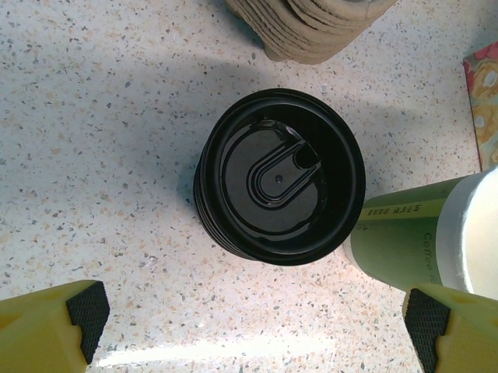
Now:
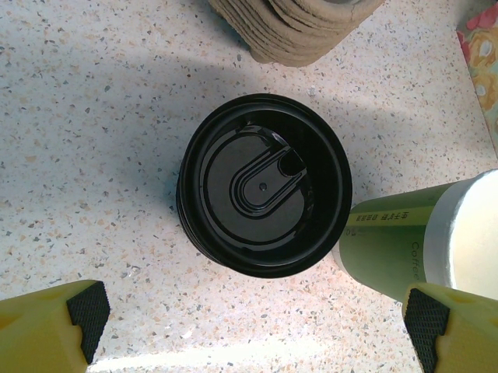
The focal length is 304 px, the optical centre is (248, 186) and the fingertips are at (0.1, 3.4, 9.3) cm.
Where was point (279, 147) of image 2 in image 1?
[294, 141]
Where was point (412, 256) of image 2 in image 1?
[424, 247]
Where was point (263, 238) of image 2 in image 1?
[278, 228]
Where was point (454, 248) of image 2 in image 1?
[467, 237]
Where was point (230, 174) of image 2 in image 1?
[247, 166]
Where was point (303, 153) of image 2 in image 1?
[318, 147]
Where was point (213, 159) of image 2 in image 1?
[231, 151]
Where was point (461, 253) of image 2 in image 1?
[472, 244]
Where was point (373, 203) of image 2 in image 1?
[385, 198]
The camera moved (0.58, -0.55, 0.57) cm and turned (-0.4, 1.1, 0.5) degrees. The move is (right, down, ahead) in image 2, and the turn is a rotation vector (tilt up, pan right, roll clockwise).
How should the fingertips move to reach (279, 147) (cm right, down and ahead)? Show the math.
In image 1: (294, 141)
Lens distortion: small
With the camera's turn undone = (294, 141) rotated by (0.4, -1.1, -0.5) degrees = (288, 139)
Disparity in x = 288 - 279 = 9 px, too small to triangulate
Depth ~ 16.8 cm
Right of the camera = (x - centre x) * depth / focal length = (279 - 248) * 16.8 / 304 = 1.7 cm
Down from the camera = (y - centre y) * depth / focal length = (147 - 186) * 16.8 / 304 = -2.2 cm
Offset = (right, down, depth) - fingertips = (1.7, -2.2, 16.8) - (0.1, 3.4, 9.3) = (1.6, -5.6, 7.5) cm
If I closed now, would that point be between the fingertips? no
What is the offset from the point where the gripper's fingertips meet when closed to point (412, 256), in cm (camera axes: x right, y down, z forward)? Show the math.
In image 1: (424, 247)
Lens distortion: small
With the camera's turn undone = (424, 247) rotated by (0.4, -1.1, -0.5) degrees = (417, 243)
Disparity in y = 243 - 256 = -13 px
Pixels from centre = 243 - 186 = 57 px
Depth = (focal length * move down - pixels from centre * move ahead) / disparity = (304 * (-0.55) - 57 * 0.57) / (-13) = (-167.2 - 32.49) / (-13) = -199.69 / (-13) = 15.4 cm
Right of the camera = (x - centre x) * depth / focal length = (412 - 248) * 15.4 / 304 = 8.3 cm
Down from the camera = (y - centre y) * depth / focal length = (256 - 186) * 15.4 / 304 = 3.5 cm
Offset = (right, down, depth) - fingertips = (8.3, 3.5, 15.4) - (0.1, 3.4, 9.3) = (8.2, 0.1, 6.1) cm
If I closed now, would that point be between the fingertips? no
